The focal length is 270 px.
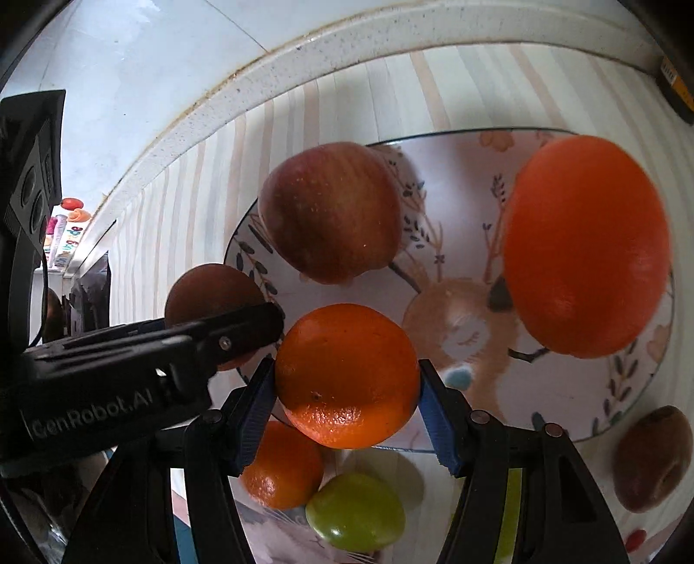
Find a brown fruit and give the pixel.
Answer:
[653, 457]

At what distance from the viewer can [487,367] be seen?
12.1 centimetres

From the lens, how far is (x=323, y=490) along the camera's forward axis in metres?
0.129

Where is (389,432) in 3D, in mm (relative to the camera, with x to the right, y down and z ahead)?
(17, 53, 94)

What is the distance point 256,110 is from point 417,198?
19.4 centimetres

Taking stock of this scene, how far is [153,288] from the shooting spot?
267 millimetres

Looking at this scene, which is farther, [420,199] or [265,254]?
[265,254]

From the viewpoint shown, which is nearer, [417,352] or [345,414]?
[345,414]

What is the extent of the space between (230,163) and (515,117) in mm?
241

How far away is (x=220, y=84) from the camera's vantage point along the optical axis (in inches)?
6.94

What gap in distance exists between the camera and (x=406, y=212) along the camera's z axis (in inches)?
5.57

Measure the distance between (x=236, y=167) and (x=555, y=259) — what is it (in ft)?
0.809

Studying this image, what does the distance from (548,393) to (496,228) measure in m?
0.093

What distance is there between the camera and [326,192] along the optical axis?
3.75 inches

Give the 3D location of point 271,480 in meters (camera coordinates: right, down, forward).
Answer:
(-0.044, 0.110, 0.127)

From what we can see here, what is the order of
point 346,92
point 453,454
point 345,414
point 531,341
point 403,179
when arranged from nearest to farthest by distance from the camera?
point 453,454, point 345,414, point 531,341, point 403,179, point 346,92

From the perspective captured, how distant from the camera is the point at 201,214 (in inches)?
9.04

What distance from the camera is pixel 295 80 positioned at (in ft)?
0.597
